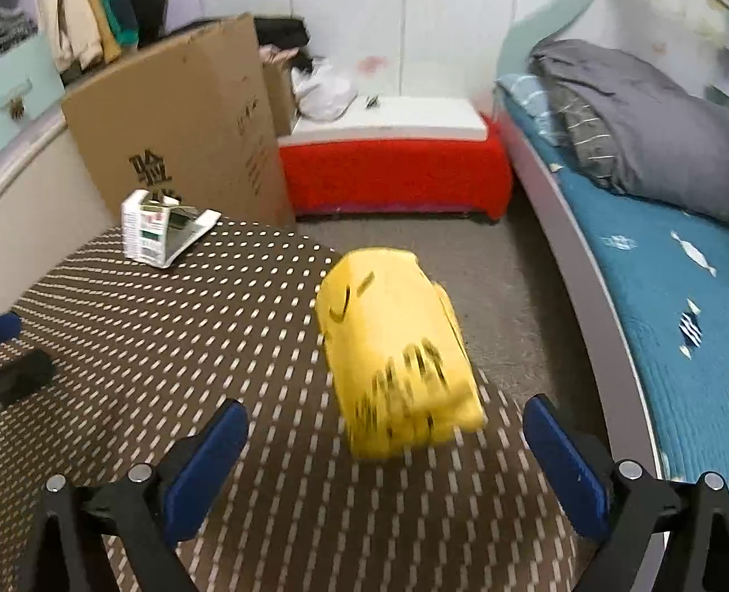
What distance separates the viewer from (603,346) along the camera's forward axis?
1.861 ft

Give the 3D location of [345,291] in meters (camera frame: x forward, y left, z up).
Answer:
(0.166, 0.009, 0.002)

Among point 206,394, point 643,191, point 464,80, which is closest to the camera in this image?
point 206,394

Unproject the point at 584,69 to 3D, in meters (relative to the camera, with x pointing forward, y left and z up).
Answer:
(0.740, -0.671, 0.718)

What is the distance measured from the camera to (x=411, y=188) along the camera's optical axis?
114.8cm

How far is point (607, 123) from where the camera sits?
2.051 ft

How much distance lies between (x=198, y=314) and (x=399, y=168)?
39.27 inches

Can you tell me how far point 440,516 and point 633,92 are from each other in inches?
44.55

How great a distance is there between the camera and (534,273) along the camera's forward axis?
1.11m

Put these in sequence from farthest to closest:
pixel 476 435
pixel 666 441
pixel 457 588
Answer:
pixel 666 441 > pixel 476 435 > pixel 457 588

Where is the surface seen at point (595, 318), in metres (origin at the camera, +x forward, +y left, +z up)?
(0.605, -0.480, -0.045)

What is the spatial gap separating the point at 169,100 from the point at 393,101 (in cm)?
85.7

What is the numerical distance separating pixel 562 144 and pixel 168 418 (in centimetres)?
108.6

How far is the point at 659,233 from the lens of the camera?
629mm

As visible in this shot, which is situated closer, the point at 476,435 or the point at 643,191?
the point at 476,435

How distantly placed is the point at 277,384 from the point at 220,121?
0.65 meters

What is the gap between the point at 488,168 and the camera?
3.475 ft

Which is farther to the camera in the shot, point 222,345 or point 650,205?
point 650,205

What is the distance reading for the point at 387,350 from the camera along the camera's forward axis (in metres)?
0.14

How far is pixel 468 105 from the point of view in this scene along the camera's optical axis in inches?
44.23

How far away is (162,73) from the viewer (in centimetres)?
49.2

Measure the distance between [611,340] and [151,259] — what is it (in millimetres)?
725

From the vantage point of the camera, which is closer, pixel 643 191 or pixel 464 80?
pixel 643 191
